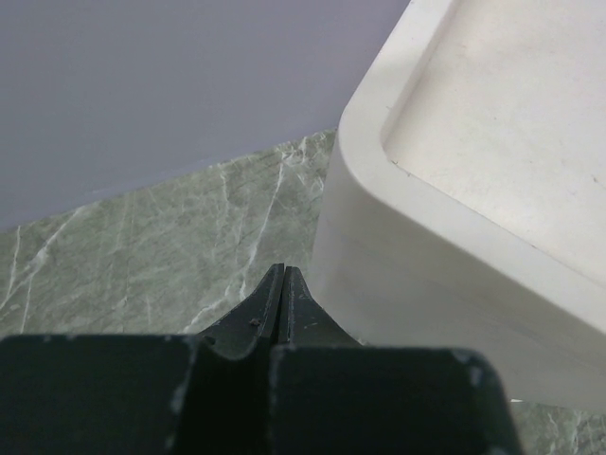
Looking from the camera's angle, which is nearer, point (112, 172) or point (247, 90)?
point (247, 90)

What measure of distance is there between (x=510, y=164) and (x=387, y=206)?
0.083m

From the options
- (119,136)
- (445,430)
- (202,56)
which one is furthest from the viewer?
(119,136)

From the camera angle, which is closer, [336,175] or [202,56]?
[336,175]

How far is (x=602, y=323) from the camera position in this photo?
115mm

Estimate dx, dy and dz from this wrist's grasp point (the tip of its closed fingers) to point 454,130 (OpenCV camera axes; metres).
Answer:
(0.075, -0.063, 0.018)

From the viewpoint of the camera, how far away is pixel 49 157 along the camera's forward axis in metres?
0.341

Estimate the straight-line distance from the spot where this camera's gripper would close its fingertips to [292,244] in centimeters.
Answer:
25.0

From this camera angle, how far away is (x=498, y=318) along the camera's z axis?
0.492 feet

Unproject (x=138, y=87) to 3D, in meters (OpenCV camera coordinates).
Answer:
(-0.137, -0.119, 0.308)

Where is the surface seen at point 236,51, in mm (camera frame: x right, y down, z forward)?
(-55, -151, 312)

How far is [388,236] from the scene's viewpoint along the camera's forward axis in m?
0.132

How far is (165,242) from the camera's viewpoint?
0.396m

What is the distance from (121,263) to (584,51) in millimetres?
408

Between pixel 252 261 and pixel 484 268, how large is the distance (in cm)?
29.5

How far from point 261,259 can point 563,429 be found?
0.331 m

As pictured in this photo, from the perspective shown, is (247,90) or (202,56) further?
(247,90)

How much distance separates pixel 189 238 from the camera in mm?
398

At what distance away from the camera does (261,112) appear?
0.389 meters

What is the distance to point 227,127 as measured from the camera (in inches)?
15.35

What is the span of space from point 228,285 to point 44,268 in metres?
0.195

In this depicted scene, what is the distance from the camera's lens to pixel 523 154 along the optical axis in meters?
0.164

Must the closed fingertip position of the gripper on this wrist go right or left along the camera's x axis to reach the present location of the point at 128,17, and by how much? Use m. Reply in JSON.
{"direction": "left", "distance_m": 0.114}

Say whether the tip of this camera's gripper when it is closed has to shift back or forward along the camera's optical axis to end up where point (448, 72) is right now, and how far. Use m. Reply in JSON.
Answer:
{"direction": "forward", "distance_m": 0.029}

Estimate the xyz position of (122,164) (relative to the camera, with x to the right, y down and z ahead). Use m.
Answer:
(-0.186, -0.068, 0.383)

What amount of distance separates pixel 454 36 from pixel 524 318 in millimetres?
140

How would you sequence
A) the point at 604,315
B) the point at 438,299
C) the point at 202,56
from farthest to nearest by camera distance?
the point at 202,56
the point at 438,299
the point at 604,315
